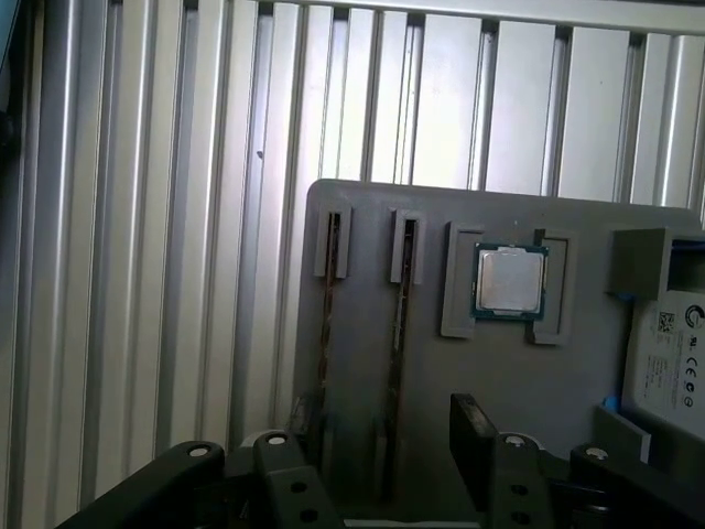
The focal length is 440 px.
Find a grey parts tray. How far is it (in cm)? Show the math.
Location: (540, 375)
Endpoints: (297, 345), (622, 370)
Apparent size = √((622 − 297)² + (370 − 345)²) = 326 px
Actual size ≈ 17.0 cm
Distance from the camera = focal length × actual size ÷ apparent size = 440 × 17.0 ÷ 326 = 22.9 cm
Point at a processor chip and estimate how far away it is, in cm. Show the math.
Location: (510, 278)
Endpoints: (508, 318), (511, 246)
Apparent size = √((511 − 508)² + (318 − 246)²) = 72 px
Actual size ≈ 3.5 cm
Distance from the camera = focal length × actual size ÷ apparent size = 440 × 3.5 ÷ 72 = 21.4 cm
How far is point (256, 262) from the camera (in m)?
0.23
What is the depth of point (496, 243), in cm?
21.9
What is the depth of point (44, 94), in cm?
22.3
